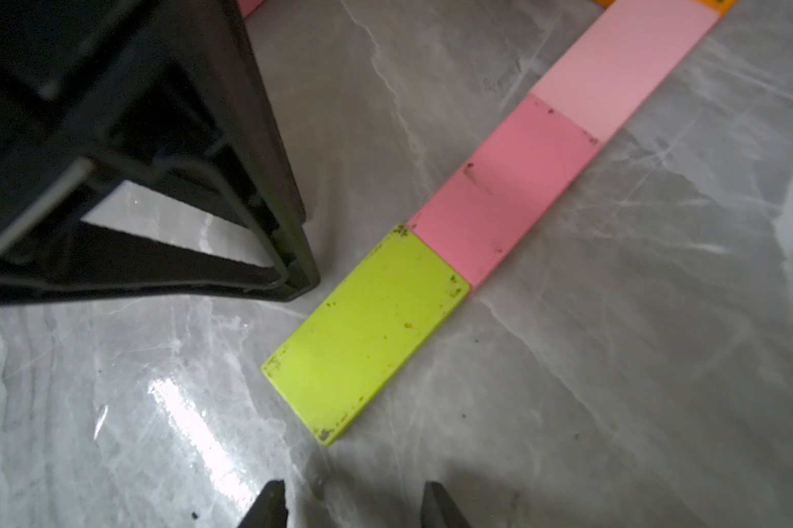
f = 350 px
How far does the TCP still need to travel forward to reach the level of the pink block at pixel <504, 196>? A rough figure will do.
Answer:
The pink block at pixel <504, 196>: 2 inches.
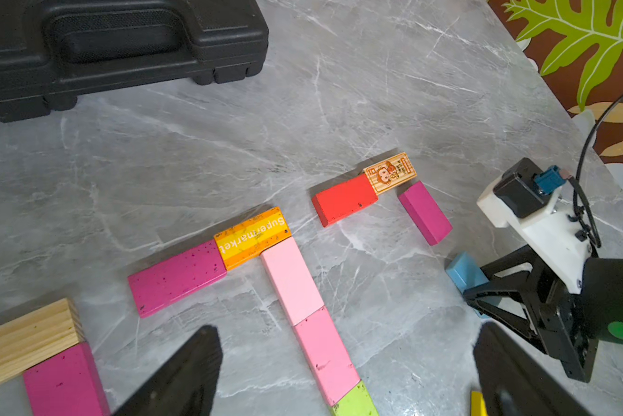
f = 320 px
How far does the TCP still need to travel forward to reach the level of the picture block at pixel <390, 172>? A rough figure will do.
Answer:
The picture block at pixel <390, 172>: 9 inches.
